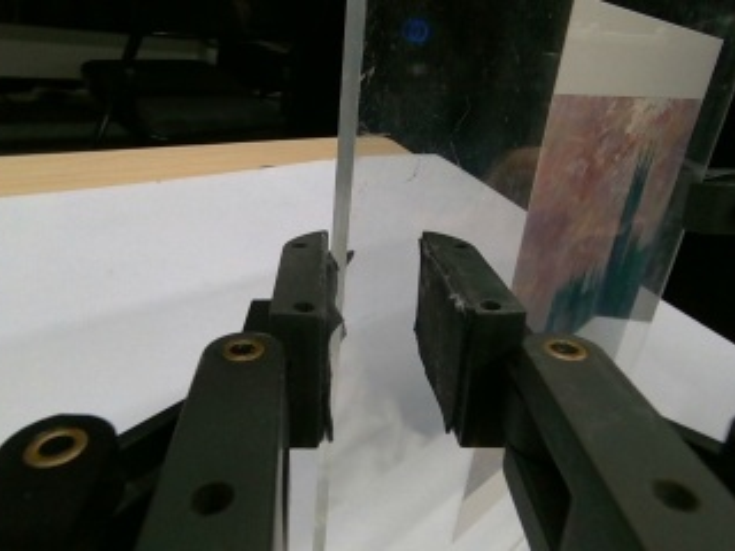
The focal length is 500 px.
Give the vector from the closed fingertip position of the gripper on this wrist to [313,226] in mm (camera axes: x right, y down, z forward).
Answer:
(-54, -53, 344)

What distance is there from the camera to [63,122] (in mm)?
1492

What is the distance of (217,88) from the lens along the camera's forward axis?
129.6cm

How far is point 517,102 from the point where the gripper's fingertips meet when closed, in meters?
0.059

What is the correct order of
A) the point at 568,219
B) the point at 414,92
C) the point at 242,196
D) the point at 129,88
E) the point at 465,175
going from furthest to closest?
the point at 129,88 > the point at 242,196 > the point at 568,219 > the point at 465,175 > the point at 414,92

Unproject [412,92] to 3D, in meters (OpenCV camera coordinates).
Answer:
(0.008, -0.033, 0.091)

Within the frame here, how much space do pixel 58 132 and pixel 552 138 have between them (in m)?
1.730

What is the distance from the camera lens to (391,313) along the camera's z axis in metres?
0.108

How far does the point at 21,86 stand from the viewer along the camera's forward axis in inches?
55.69

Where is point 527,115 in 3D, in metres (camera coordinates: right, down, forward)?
(0.040, -0.040, 0.126)

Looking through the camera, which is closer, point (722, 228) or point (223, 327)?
point (722, 228)

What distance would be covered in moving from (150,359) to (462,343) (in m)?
0.257

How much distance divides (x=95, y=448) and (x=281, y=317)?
0.031 metres

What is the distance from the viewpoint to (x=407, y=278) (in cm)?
10.8

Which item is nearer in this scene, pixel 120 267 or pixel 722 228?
pixel 722 228

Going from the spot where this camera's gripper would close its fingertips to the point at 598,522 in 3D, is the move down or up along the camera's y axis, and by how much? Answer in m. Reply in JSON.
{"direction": "down", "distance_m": 0.017}

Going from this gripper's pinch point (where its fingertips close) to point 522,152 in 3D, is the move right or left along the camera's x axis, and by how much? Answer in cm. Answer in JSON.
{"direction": "right", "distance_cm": 3.7}

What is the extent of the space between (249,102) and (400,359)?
1.301m

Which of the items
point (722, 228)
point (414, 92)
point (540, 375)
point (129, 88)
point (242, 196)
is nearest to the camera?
point (540, 375)

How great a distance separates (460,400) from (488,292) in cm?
1.8

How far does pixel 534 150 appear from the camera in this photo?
137 mm

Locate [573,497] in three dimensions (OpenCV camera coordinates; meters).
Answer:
(0.023, 0.025, 0.057)

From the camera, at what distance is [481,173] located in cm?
11.8

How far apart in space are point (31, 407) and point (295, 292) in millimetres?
233

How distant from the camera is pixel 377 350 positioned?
0.109 metres

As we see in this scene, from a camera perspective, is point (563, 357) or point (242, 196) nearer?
point (563, 357)

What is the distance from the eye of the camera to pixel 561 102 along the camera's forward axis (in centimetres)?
14.0
